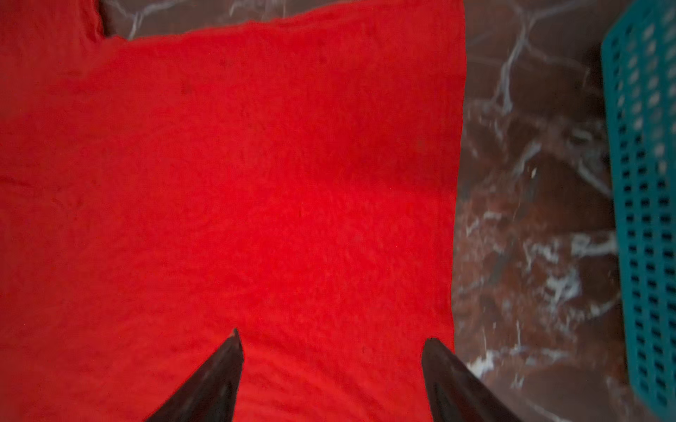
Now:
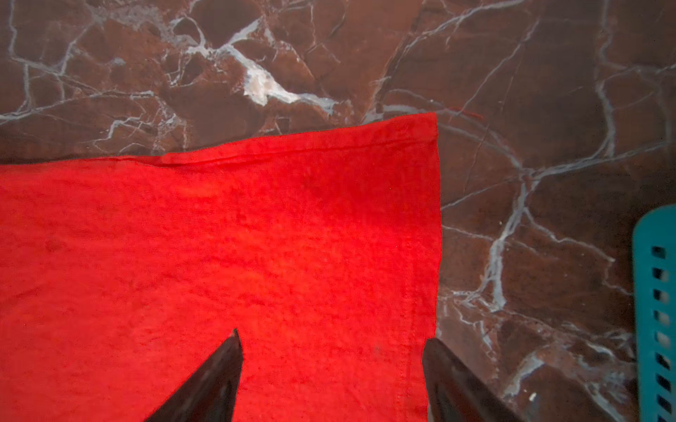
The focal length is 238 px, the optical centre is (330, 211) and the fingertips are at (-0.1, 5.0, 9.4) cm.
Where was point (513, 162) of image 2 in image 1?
[516, 9]
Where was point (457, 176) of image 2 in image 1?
[477, 22]
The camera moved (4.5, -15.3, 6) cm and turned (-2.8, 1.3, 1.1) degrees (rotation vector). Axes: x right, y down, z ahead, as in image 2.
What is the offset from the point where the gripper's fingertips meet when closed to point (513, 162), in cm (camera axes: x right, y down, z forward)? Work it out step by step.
Match in image 1: (516, 9)
Lens distortion: small, but non-square pixels can throw off triangulation
Depth by eye ≈ 14.5 cm
Right of the camera ≈ 11.2 cm
Down from the camera ≈ -2.8 cm
From the fingertips = (right, down, depth) - fingertips = (11.2, -2.8, 14.5) - (-0.1, 5.0, 9.4) = (11.3, -7.8, 5.1) cm
Would the fingertips close on that exact spot? no
